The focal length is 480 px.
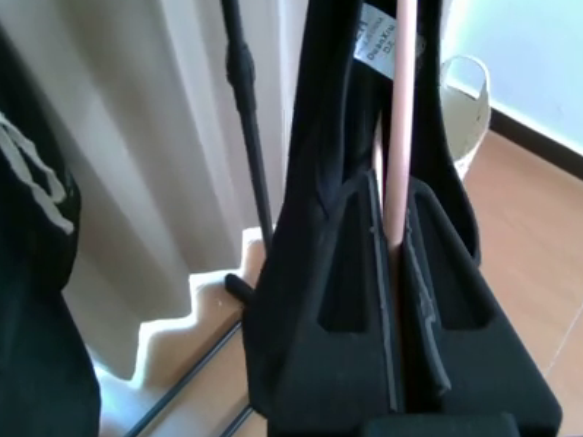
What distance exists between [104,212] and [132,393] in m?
0.522

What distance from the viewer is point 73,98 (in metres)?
0.673

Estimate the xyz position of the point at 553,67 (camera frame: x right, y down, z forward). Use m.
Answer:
(0.726, -0.420, 1.227)

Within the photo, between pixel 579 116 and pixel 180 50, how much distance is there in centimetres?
112.5

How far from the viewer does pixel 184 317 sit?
125.1cm

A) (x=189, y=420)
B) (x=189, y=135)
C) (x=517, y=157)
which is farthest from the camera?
(x=517, y=157)

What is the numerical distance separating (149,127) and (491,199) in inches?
40.97

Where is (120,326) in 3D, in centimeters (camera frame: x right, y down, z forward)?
(-37.1, 23.7, 109.9)

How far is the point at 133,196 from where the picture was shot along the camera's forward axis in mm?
877

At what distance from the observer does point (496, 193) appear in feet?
4.640

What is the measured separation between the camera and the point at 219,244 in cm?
117.6

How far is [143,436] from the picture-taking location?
1090 millimetres

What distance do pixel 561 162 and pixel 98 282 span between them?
1334 millimetres

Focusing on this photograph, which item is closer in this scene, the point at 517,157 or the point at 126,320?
the point at 126,320

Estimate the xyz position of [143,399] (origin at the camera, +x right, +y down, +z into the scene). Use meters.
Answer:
(-0.333, 0.415, 1.140)

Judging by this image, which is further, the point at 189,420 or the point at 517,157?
the point at 517,157

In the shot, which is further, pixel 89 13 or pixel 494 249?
pixel 494 249

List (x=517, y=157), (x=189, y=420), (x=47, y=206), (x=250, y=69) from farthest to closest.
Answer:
(x=517, y=157), (x=189, y=420), (x=250, y=69), (x=47, y=206)

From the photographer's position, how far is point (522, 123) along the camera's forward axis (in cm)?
141.0

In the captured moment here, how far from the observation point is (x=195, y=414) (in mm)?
1107

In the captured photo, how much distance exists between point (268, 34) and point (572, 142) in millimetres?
1012

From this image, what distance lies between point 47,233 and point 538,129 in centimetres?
138.7

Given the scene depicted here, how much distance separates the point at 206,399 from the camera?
1123 mm
